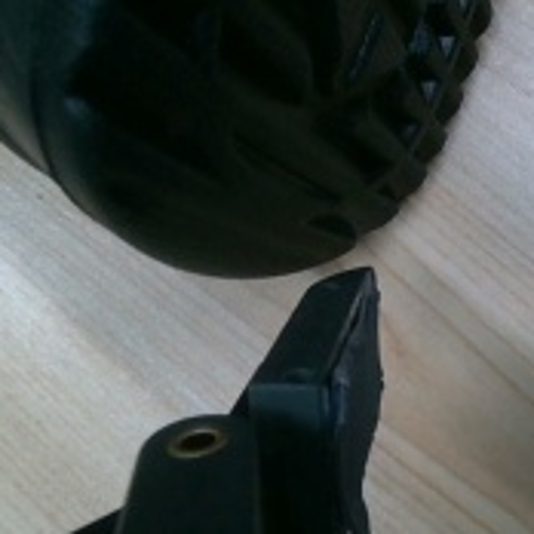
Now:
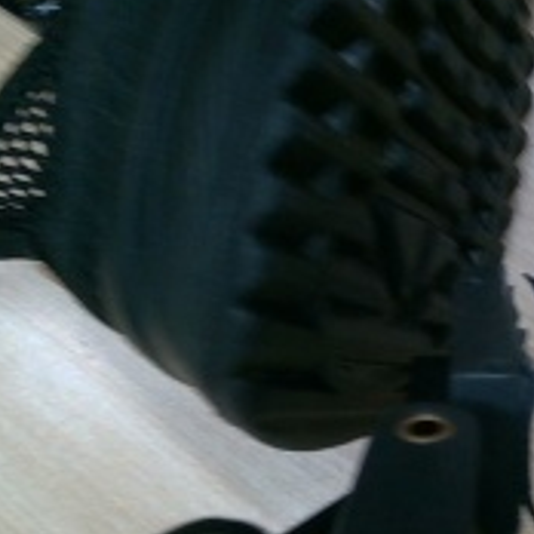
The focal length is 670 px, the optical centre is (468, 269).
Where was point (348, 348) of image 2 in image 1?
[251, 126]
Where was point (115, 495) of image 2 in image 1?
out of view
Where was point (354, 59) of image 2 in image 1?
out of view
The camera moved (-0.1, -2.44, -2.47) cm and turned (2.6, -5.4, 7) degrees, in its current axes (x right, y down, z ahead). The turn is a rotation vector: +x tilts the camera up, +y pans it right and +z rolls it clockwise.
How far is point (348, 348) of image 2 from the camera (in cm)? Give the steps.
Same point in image 1: (251, 126)
Lens distortion: small
With the camera's turn undone = (251, 126) rotated by (-2.6, 5.4, -7) degrees = (307, 183)
Parallax in y = 183 - 348 = -165 px
Pixels from centre = 183 - 269 = -86 px
Depth = (focal length × move down - pixels from centre × move ahead) / parallax = (670 × (-2.44) - (-86) × (-2.47)) / (-165) = (-1634.8 - 212.42) / (-165) = -1847.22 / (-165) = 11.2 cm
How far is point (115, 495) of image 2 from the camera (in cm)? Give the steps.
Same point in image 1: out of view, so can't triangulate
Depth by eye ≈ 16.6 cm
